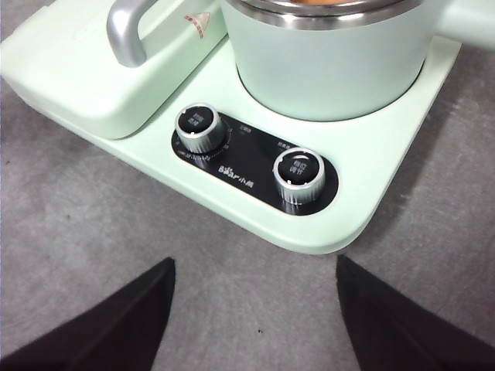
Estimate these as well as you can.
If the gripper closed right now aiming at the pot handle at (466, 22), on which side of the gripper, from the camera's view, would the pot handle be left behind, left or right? Right
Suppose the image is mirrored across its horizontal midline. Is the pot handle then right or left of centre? Right
